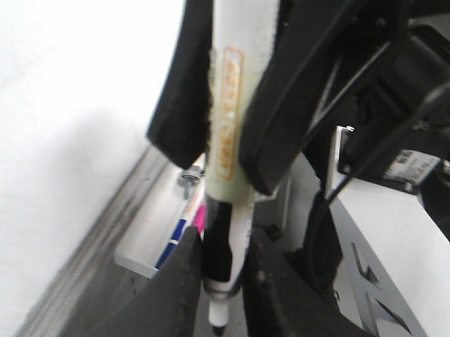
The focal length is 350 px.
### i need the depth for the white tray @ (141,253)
approx. 15.0 inches

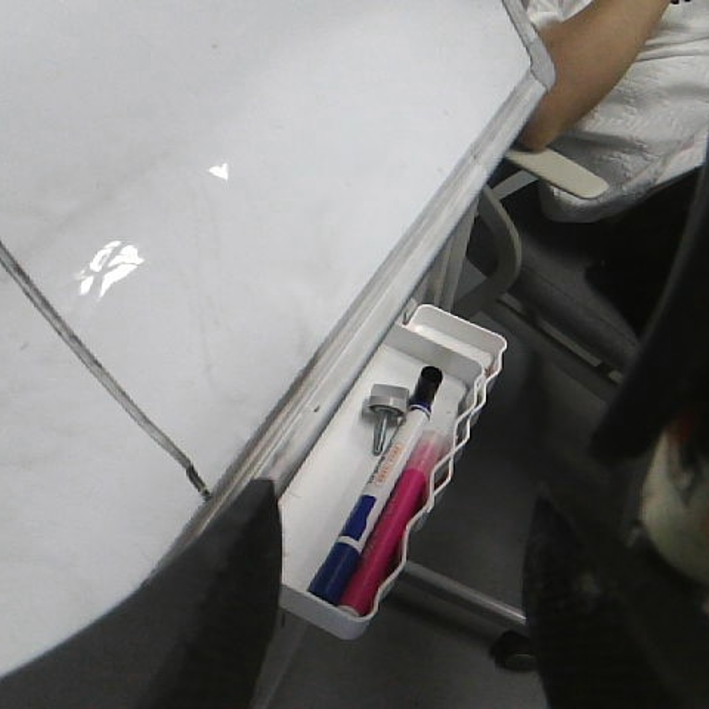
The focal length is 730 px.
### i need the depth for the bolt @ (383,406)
approx. 18.6 inches

